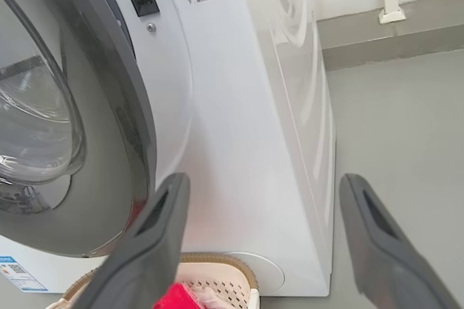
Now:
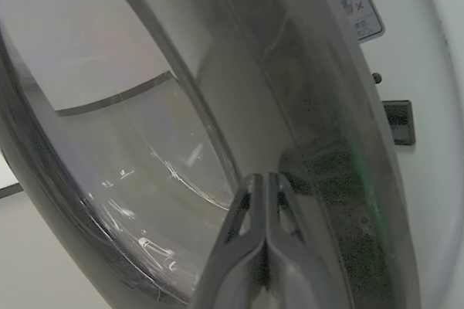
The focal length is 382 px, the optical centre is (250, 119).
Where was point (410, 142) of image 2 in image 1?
[157, 10]
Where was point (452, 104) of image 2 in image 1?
out of view
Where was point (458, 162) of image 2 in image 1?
[179, 13]
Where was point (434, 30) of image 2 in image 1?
out of view
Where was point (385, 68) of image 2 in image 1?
out of view
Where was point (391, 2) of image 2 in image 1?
out of view
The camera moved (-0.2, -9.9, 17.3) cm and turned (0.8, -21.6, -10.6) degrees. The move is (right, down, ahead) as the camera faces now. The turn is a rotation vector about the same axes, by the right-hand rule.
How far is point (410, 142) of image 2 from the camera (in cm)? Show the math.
Match in image 1: (157, 10)
Lens distortion: small
With the camera's turn undone = (157, 10) rotated by (-0.8, 21.6, 10.6) degrees = (323, 15)
Shift in y = 15 - 142 = -127 px
Pixels from centre = 15 - 119 = -104 px
Depth = (focal length · move down - pixels from centre · move ahead) / shift = (382 · (-9.9) - (-104) · 17.3) / (-127) = (-3781.8 - (-1799.2)) / (-127) = -1982.6 / (-127) = 15.6 cm
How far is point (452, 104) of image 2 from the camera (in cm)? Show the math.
Match in image 1: out of view, so can't triangulate
Depth by eye ≈ 13.9 cm
